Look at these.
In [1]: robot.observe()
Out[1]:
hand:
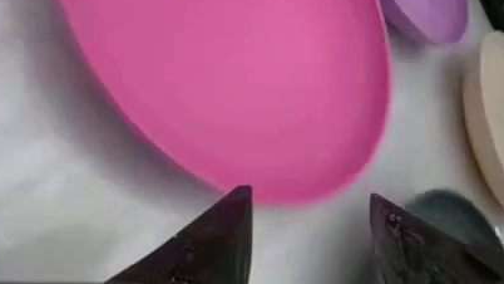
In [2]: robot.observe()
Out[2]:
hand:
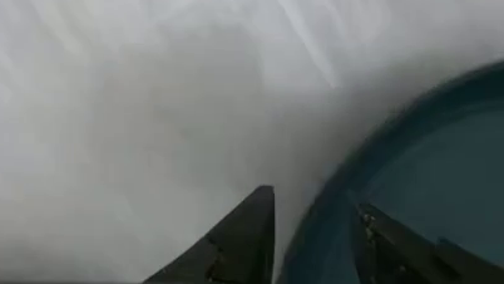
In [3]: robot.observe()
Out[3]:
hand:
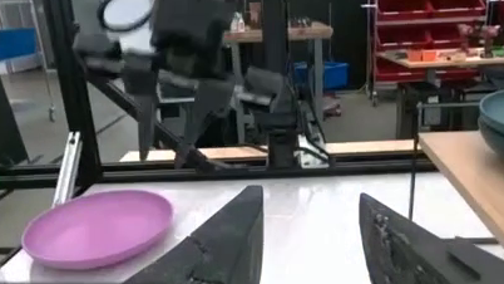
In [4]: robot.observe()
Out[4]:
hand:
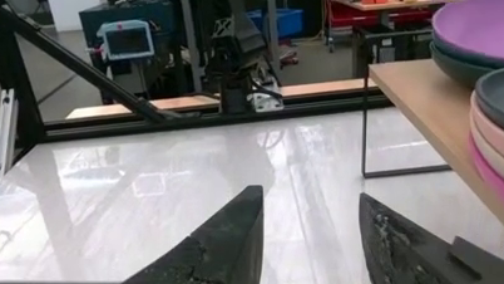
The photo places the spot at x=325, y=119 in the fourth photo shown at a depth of 67.5cm.
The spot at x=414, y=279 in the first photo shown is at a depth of 7.8cm.
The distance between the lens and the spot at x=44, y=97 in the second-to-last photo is 415.3cm.
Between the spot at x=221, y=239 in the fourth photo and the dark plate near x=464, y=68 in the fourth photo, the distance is 29.8cm.
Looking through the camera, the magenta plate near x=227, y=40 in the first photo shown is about 21.9cm away.
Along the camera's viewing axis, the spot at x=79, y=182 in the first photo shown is 15.6cm out.
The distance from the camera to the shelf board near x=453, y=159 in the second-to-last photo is 37.9cm.
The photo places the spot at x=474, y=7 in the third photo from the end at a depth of 14.9cm.
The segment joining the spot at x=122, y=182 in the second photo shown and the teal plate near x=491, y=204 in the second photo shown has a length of 14.4cm.
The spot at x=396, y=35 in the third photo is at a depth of 352.8cm.
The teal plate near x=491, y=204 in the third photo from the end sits 15.8cm from the camera.
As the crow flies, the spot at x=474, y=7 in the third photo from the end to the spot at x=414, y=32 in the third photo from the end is 2.5cm.
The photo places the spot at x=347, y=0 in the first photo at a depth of 26.4cm.
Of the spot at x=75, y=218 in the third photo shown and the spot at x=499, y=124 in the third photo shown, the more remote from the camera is the spot at x=75, y=218 in the third photo shown.
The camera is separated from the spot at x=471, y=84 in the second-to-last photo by 280.3cm.
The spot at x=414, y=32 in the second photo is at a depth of 15.0cm.
